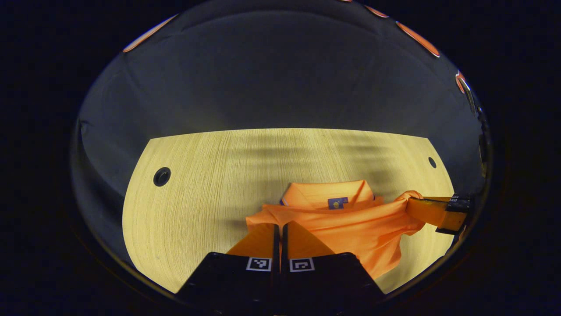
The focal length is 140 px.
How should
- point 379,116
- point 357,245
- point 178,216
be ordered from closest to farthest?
point 357,245 < point 178,216 < point 379,116

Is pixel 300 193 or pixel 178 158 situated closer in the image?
pixel 300 193

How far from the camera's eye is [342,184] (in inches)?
9.54

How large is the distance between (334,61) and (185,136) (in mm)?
414

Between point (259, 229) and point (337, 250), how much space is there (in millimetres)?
139

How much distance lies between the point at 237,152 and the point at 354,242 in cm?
30.1

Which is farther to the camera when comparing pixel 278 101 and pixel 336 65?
pixel 278 101

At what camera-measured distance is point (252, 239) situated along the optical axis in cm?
9.7

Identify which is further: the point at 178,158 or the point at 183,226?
the point at 178,158

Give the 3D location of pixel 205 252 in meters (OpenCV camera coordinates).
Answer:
(-0.125, 0.170, 0.162)

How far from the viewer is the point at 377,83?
0.653ft

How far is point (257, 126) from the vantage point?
0.329 m

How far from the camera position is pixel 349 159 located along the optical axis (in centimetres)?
29.6

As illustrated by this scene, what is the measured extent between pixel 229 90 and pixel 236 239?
0.987 ft

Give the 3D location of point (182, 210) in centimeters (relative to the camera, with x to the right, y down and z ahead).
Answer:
(-19.0, 10.5, 20.7)

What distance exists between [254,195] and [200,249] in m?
0.156

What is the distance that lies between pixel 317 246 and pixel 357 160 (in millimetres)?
270

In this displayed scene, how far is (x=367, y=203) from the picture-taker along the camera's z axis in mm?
219

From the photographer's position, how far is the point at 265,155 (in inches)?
11.67

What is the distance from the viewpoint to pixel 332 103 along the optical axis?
273mm

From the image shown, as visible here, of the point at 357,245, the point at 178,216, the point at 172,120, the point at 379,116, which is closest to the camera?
the point at 357,245

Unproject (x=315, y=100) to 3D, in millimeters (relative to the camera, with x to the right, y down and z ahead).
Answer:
(73, -150, 265)

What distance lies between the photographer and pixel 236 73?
194 mm
